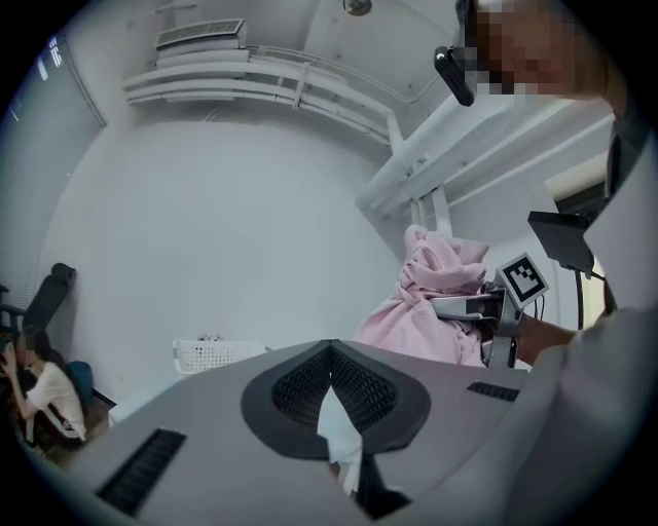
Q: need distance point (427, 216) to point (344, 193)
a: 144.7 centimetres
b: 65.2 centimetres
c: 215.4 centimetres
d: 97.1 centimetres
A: b
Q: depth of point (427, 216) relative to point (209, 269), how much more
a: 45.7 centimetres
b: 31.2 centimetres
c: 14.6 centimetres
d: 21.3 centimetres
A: c
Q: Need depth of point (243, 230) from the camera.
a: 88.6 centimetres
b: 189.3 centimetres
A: a
